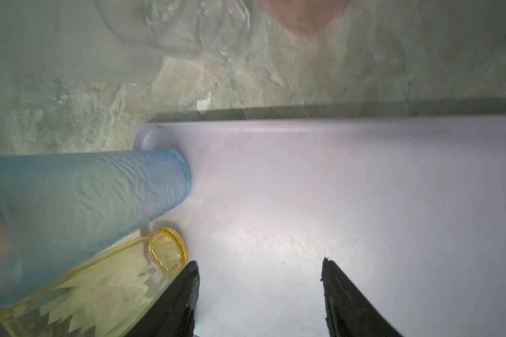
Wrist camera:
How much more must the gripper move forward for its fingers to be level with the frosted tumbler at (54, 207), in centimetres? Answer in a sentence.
Along the tool axis, the frosted tumbler at (54, 207) sits beyond the tool tip by 2.9 cm.

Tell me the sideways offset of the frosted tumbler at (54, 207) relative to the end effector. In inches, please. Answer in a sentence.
The horizontal offset in the image from the tool tip to the frosted tumbler at (54, 207) is 4.6 in to the left.

